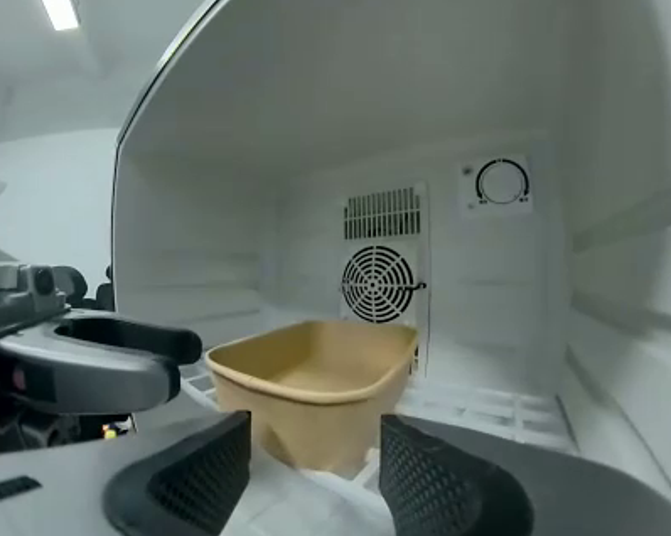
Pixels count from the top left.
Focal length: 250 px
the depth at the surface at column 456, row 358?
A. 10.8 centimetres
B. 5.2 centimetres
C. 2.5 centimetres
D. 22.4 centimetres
D
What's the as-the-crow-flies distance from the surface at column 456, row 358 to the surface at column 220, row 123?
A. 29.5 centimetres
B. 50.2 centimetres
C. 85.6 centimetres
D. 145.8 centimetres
A
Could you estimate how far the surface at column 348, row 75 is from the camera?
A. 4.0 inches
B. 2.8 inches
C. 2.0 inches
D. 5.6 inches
D
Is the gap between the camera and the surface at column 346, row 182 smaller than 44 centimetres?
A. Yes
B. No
A
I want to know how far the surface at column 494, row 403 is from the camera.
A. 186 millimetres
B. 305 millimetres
A
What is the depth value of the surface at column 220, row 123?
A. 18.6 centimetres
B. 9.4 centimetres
A
